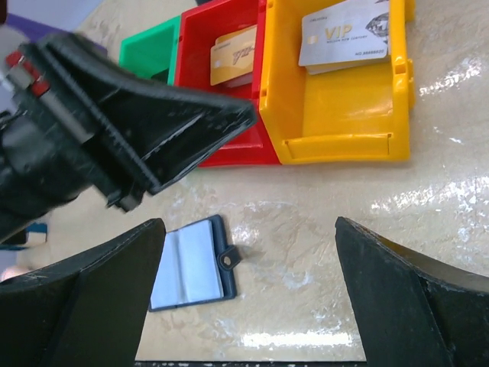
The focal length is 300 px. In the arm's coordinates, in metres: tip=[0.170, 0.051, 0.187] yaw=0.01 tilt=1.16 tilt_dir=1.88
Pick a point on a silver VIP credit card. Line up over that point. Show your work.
Silver VIP credit card: pixel (344, 34)
Where the gripper would land: (351, 235)
Error right in the image ≈ 0.017 m (measured in the arm's xy plane; from this camera angle, the point appears left of the landing spot)
Error up in the image ≈ 0.189 m
Image right, in the arm's axes = (cos(yaw), sin(yaw)) = (cos(0.01), sin(0.01)) = (1.000, 0.010)
Image up, in the arm's axes = (-sin(yaw), cos(yaw)) = (-0.010, 1.000)
Move = error right * image right + error up * image up = 0.017 * (1.000, 0.010) + 0.189 * (-0.010, 1.000) = (0.015, 0.189) m
New position = tip + move = (0.170, 0.051) + (0.015, 0.189) = (0.185, 0.240) m
Length of the move = sqrt(0.015^2 + 0.189^2) = 0.190 m
Lined up already (within 0.02 m)? 0.190 >= 0.02, so no
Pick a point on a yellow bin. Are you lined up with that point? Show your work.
Yellow bin: pixel (344, 144)
Where the gripper would land: (351, 235)
Error right in the image ≈ 0.011 m (measured in the arm's xy plane; from this camera angle, the point appears left of the landing spot)
Error up in the image ≈ 0.078 m
Image right, in the arm's axes = (cos(yaw), sin(yaw)) = (cos(0.01), sin(0.01)) = (1.000, 0.010)
Image up, in the arm's axes = (-sin(yaw), cos(yaw)) = (-0.010, 1.000)
Move = error right * image right + error up * image up = 0.011 * (1.000, 0.010) + 0.078 * (-0.010, 1.000) = (0.010, 0.078) m
New position = tip + move = (0.170, 0.051) + (0.010, 0.078) = (0.180, 0.129) m
Length of the move = sqrt(0.010^2 + 0.078^2) = 0.079 m
Lined up (within 0.02 m)? 0.079 >= 0.02, so no
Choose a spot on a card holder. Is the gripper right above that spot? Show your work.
Card holder: pixel (195, 263)
Where the gripper would land: (351, 235)
Error right in the image ≈ -0.195 m
Error up in the image ≈ -0.032 m
Image right, in the arm's axes = (cos(yaw), sin(yaw)) = (cos(0.01), sin(0.01)) = (1.000, 0.010)
Image up, in the arm's axes = (-sin(yaw), cos(yaw)) = (-0.010, 1.000)
Move = error right * image right + error up * image up = -0.195 * (1.000, 0.010) + (-0.032) * (-0.010, 1.000) = (-0.195, -0.034) m
New position = tip + move = (0.170, 0.051) + (-0.195, -0.034) = (-0.025, 0.017) m
Length of the move = sqrt((-0.195)^2 + (-0.034)^2) = 0.198 m
Lined up (within 0.02 m)? 0.198 >= 0.02, so no
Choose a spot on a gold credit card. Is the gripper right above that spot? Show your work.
Gold credit card: pixel (232, 47)
Where the gripper would land: (351, 235)
Error right in the image ≈ -0.116 m
Error up in the image ≈ 0.226 m
Image right, in the arm's axes = (cos(yaw), sin(yaw)) = (cos(0.01), sin(0.01)) = (1.000, 0.010)
Image up, in the arm's axes = (-sin(yaw), cos(yaw)) = (-0.010, 1.000)
Move = error right * image right + error up * image up = -0.116 * (1.000, 0.010) + 0.226 * (-0.010, 1.000) = (-0.118, 0.225) m
New position = tip + move = (0.170, 0.051) + (-0.118, 0.225) = (0.052, 0.276) m
Length of the move = sqrt((-0.118)^2 + 0.225^2) = 0.254 m
Lined up (within 0.02 m)? 0.254 >= 0.02, so no
